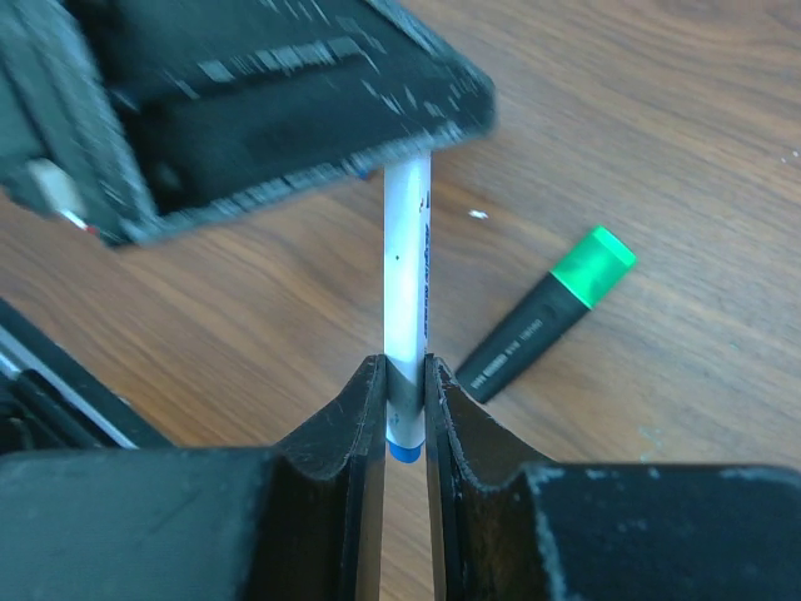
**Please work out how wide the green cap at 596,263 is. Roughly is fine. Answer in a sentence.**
That'd be about 3 cm.

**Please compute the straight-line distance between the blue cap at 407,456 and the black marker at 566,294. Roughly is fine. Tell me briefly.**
About 12 cm.

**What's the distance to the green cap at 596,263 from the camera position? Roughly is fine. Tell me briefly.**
About 23 cm from the camera.

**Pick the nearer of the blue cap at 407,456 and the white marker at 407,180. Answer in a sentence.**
I'd say the white marker.

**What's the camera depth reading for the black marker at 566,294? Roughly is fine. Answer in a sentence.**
The camera is 24 cm from the black marker at 566,294.

